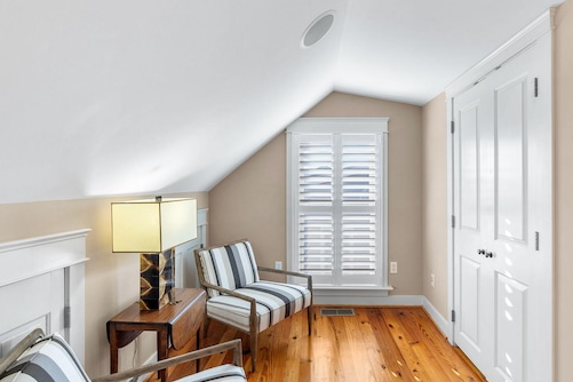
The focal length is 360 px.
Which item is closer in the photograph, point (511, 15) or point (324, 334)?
point (511, 15)

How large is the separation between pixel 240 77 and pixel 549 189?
1640 mm

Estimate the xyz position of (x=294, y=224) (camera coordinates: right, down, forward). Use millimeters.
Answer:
(96, 359, 3872)

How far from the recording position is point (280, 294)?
120 inches

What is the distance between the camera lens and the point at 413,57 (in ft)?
8.38

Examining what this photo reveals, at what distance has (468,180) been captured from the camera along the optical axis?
2.59 m

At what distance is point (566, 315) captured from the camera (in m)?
1.58

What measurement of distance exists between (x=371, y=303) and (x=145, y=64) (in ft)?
10.9

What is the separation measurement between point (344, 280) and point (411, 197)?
1.13 meters

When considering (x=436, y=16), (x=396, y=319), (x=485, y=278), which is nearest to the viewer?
(x=436, y=16)

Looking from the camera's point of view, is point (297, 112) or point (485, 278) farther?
point (297, 112)

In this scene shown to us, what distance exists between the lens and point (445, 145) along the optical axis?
121 inches

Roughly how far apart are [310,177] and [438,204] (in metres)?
1.31

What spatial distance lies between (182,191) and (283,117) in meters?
1.09

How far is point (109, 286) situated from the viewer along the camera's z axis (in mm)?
2110

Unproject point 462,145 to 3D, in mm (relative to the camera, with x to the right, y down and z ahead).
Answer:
(1356, -346, 2695)

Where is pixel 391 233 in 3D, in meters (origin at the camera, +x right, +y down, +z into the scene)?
(1.13, 0.46, 3.80)

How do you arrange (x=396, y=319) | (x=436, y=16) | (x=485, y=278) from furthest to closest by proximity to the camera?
1. (x=396, y=319)
2. (x=485, y=278)
3. (x=436, y=16)

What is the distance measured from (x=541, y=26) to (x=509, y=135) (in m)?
0.58

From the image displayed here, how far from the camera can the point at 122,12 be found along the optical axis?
3.31 ft

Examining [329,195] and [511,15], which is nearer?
[511,15]

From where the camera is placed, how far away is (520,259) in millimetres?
1921

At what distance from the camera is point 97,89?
1219mm
